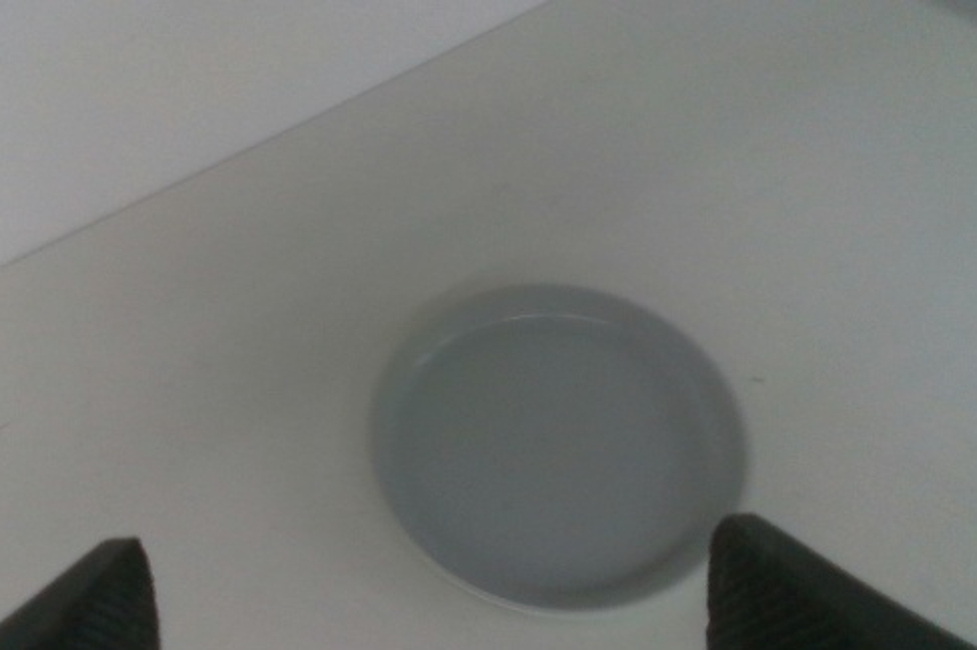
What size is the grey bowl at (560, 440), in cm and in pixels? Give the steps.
Real size ≈ 19.8 cm
Edge pixels: (374, 447), (743, 447)
Size in the image = 743 − 374 = 369 px
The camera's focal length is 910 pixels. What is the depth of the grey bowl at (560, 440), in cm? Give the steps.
Distance from the camera = focal length × real size ÷ size in the image = 910 × 19.8 ÷ 369 = 48.8 cm
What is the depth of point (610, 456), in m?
0.49
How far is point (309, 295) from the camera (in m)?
0.57
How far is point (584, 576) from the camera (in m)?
0.44
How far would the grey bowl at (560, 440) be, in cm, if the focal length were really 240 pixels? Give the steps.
Distance from the camera = focal length × real size ÷ size in the image = 240 × 19.8 ÷ 369 = 12.9 cm
